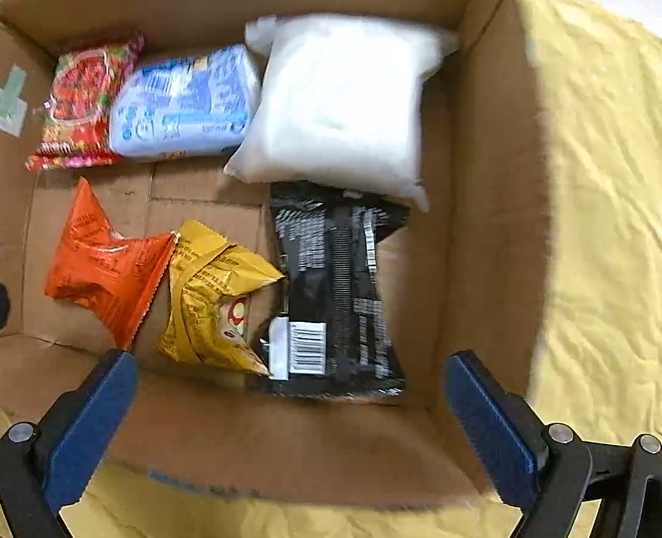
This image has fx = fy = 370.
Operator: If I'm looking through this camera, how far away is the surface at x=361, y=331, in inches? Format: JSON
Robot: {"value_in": 7.9}
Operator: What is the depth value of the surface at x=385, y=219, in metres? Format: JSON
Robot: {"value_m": 0.207}
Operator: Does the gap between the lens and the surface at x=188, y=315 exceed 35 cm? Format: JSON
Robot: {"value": false}
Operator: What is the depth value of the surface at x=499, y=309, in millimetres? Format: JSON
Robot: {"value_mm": 154}
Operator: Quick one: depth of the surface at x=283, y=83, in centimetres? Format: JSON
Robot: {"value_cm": 17.3}
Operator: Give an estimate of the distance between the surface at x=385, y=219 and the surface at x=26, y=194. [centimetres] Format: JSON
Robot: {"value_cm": 27.8}
